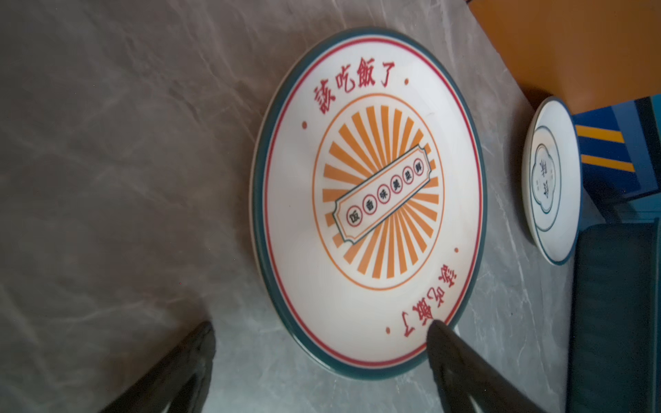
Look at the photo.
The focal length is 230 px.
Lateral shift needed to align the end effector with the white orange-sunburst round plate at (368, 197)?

right by 27 millimeters

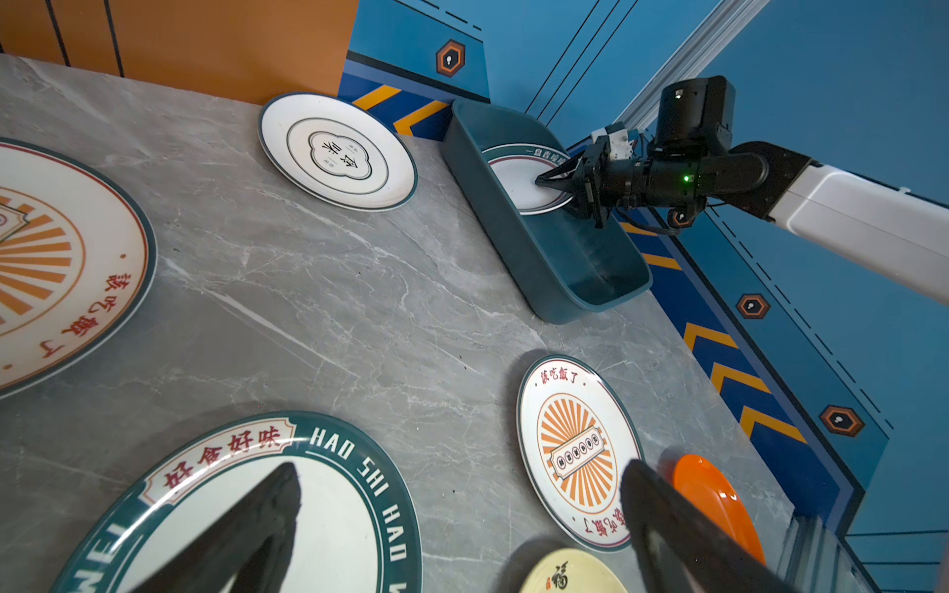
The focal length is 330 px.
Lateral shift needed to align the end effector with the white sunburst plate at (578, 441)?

right by 126 millimeters

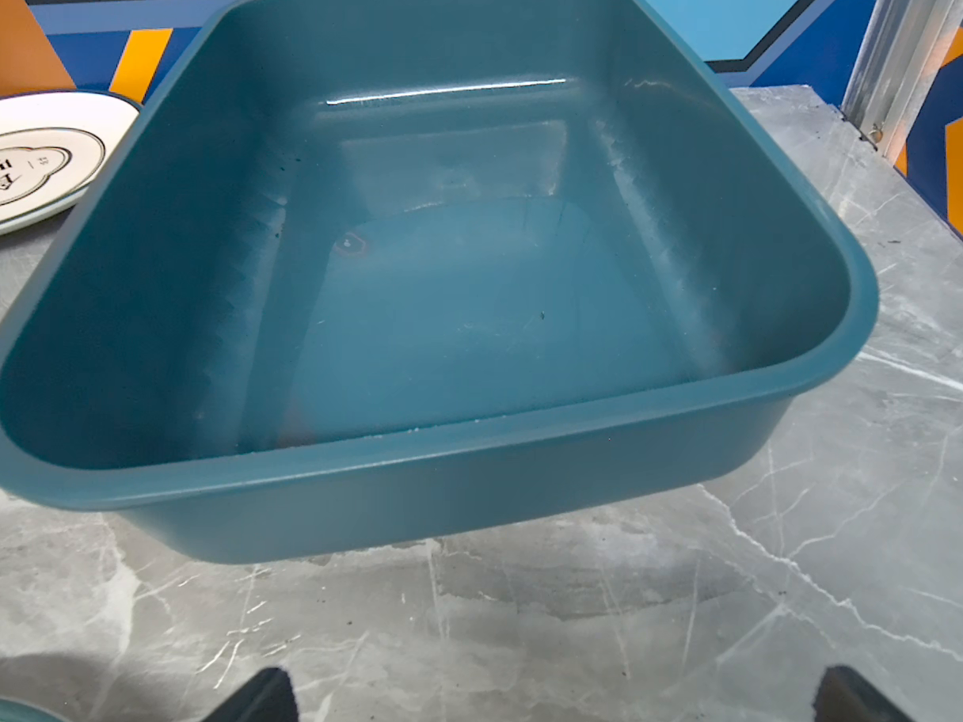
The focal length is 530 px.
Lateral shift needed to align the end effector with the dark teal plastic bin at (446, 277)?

left by 55 millimeters

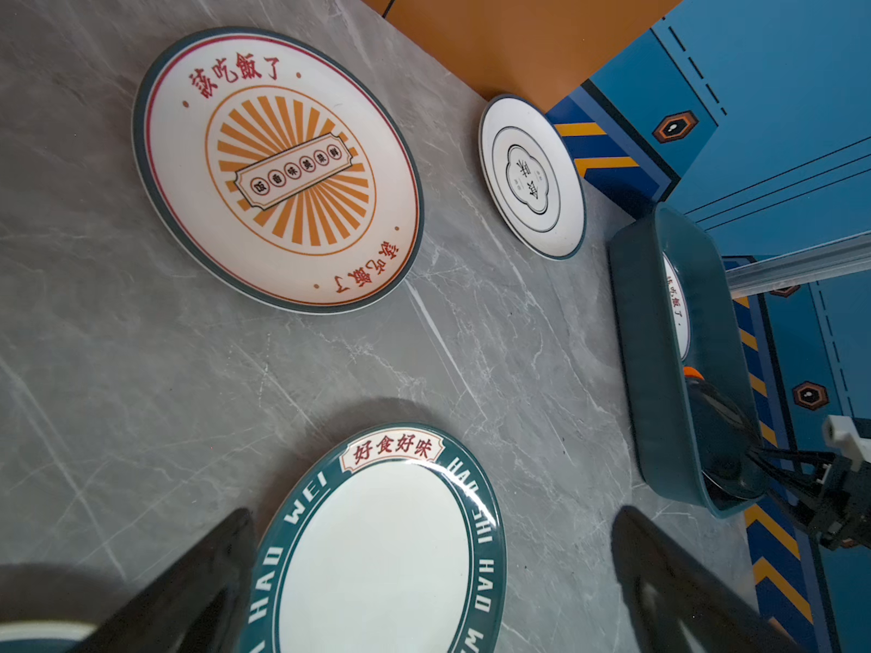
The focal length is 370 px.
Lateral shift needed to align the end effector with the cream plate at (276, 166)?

left by 105 millimeters

